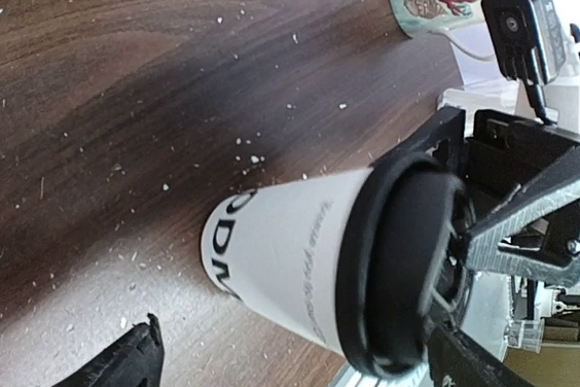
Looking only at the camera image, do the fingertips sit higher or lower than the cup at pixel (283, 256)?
lower
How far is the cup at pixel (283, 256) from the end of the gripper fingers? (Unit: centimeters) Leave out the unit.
4.0
